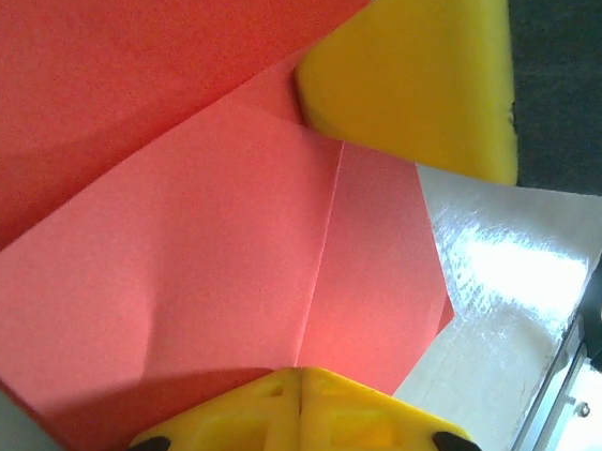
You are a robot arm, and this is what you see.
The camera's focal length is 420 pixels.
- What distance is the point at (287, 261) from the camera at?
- 86 mm
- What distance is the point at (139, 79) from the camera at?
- 63 mm
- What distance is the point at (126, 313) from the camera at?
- 63 mm
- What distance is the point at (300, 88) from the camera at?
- 80 mm
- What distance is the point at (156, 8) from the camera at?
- 64 mm
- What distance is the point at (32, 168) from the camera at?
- 54 mm
